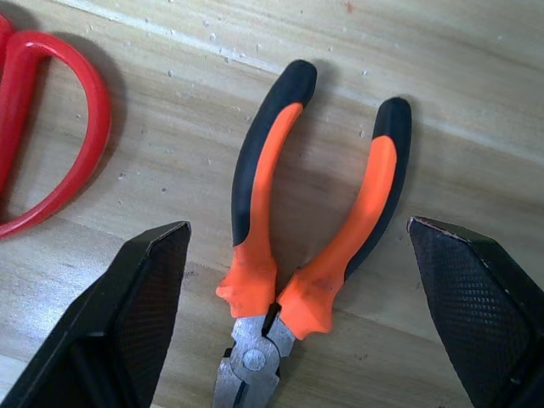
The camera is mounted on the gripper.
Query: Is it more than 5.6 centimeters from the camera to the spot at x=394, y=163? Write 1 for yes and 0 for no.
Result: 1
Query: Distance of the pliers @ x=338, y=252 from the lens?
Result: 11.4 centimeters.
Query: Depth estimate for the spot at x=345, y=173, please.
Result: 13.1 centimeters.
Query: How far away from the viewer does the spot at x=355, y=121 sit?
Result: 13.2 centimeters.
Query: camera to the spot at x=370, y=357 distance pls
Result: 13.5 centimeters.
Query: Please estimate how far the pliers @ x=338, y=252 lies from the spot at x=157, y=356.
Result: 6.6 centimeters.
